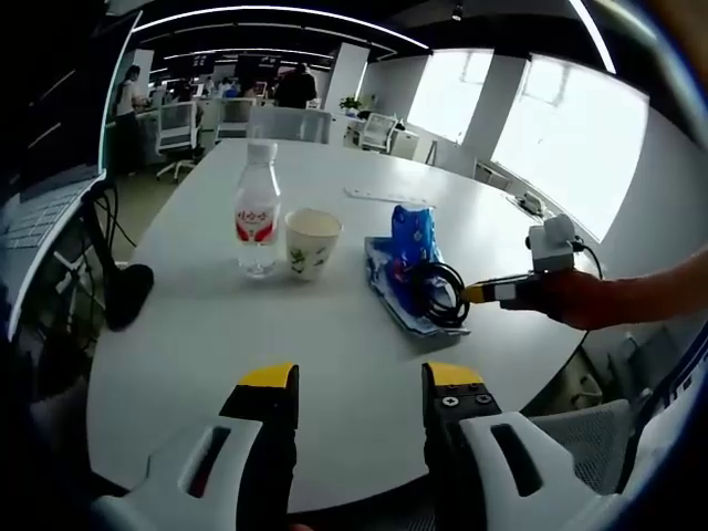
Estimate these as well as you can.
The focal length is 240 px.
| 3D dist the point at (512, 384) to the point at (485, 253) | 362 millimetres |
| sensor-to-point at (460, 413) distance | 65 millimetres |
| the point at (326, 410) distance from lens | 189 millimetres |
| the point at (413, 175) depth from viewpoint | 931 millimetres |
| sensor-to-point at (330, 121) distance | 1023 millimetres |
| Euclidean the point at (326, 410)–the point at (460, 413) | 166 millimetres |
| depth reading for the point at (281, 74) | 2264 millimetres |
